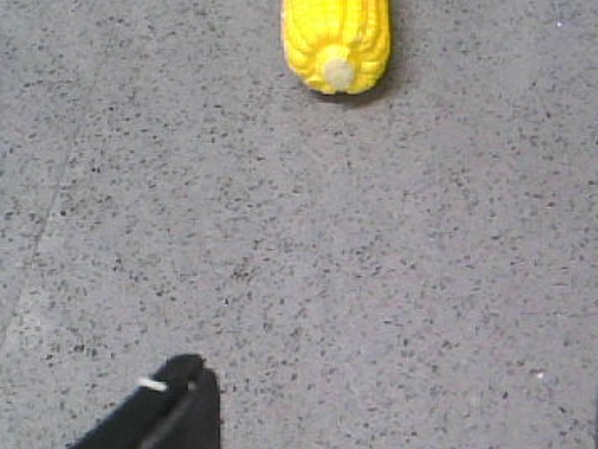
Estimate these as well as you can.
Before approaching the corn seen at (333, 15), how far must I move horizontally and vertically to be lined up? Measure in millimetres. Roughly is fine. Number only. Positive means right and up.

-33, 12

